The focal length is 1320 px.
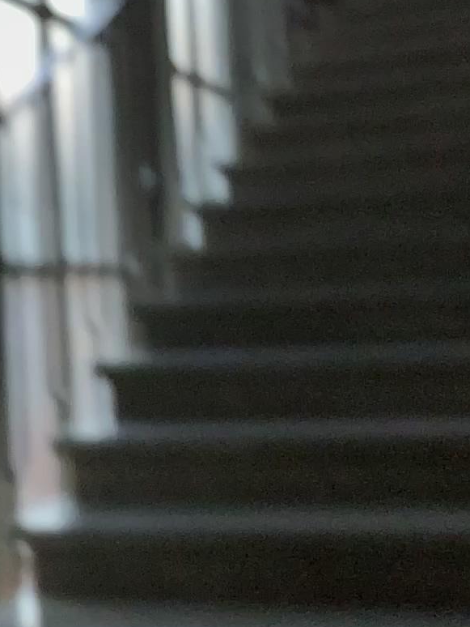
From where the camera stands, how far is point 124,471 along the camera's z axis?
129 inches

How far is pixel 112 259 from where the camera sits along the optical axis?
159 inches

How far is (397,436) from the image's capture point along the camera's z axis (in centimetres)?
320

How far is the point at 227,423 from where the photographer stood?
335 cm

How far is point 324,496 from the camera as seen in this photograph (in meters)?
3.10

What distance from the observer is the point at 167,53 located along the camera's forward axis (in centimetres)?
475

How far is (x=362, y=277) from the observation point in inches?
152

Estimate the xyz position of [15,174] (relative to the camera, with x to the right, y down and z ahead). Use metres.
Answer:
(-0.72, -0.45, 4.30)

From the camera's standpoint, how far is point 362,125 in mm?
4847

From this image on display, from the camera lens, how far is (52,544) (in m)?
3.05
